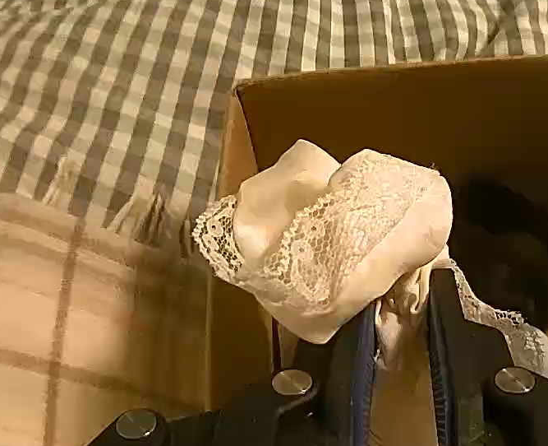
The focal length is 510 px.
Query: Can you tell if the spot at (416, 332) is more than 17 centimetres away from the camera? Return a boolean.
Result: False
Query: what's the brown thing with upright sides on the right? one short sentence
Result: It's an open cardboard box.
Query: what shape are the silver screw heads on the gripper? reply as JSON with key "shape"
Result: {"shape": "round"}
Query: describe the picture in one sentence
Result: A black gripper holds a cream satin and lace garment over an open cardboard box, with a checked cloth and a fringed plaid blanket beside it.
